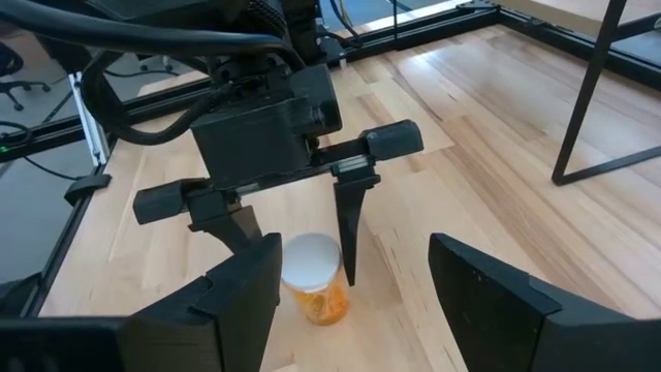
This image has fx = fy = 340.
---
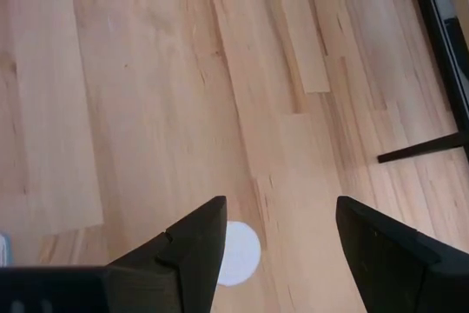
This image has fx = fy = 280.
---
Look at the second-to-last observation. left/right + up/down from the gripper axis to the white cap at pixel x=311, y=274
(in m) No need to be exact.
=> Left 0.02 meters; down 0.08 meters
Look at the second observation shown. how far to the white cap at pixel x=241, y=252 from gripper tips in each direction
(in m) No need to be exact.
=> Left 0.02 meters; down 0.08 meters; forward 0.07 meters
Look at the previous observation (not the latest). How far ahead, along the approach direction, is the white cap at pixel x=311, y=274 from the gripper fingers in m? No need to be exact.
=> 0.09 meters
